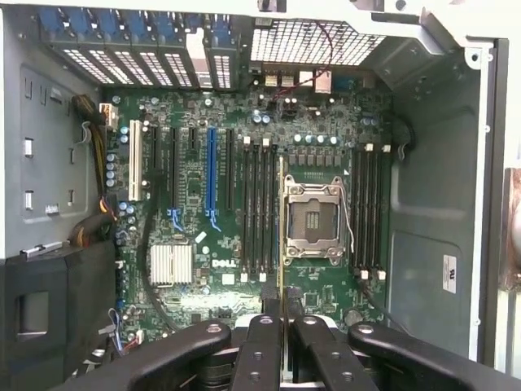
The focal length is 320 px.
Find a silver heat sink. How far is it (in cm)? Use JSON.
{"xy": [171, 263], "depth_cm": 35.4}
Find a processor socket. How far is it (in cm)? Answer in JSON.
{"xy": [313, 221], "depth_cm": 36.6}
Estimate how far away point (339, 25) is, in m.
0.247
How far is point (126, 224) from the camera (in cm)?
35.5
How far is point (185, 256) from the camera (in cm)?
35.5
